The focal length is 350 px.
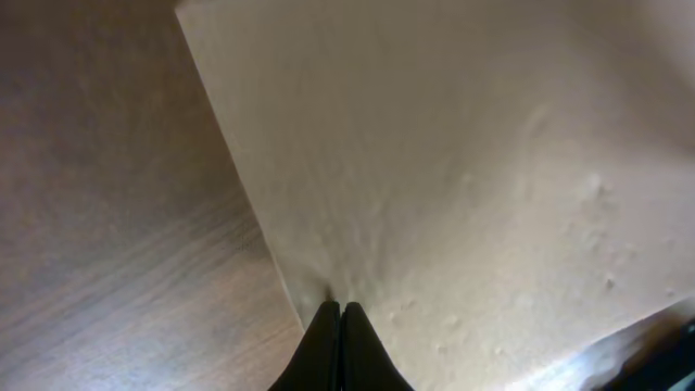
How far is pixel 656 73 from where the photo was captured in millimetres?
262

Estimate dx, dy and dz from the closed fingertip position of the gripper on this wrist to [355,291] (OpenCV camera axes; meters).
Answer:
(0.006, 0.029, 0.139)

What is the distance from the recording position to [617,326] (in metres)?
0.33

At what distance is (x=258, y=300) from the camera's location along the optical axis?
0.21 m

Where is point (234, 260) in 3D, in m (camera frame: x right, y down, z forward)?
(-0.066, 0.037, 0.204)

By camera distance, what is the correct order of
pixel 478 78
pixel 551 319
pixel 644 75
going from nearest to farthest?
pixel 478 78, pixel 644 75, pixel 551 319

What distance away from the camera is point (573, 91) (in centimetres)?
24.4

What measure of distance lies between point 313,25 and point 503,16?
4.67 inches

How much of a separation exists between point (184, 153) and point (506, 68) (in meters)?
0.20

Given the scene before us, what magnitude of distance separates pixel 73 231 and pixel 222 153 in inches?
3.26

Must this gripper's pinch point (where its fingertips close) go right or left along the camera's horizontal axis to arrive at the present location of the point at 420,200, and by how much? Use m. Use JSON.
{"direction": "right", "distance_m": 0.048}

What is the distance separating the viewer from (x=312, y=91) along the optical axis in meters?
0.19

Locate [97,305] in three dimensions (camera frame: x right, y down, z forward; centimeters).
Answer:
(-13.5, 5.9, 18.8)

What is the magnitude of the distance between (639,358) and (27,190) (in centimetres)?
50.4

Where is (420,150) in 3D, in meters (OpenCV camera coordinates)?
(0.045, -0.029, 0.220)

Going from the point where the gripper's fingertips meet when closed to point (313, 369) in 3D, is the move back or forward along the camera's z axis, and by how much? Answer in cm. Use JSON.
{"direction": "back", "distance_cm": 3.5}

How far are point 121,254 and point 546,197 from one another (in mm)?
282

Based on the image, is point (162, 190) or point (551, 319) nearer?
point (162, 190)

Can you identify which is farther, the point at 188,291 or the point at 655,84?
the point at 655,84

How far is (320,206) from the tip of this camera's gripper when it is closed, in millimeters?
120

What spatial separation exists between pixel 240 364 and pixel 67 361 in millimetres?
92

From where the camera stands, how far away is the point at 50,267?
17.7cm

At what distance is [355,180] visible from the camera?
213mm

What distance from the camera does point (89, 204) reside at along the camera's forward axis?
0.17m

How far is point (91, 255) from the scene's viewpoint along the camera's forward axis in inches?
7.12

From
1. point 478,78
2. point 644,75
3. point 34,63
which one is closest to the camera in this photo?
point 34,63

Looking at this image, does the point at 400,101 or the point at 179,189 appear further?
the point at 400,101
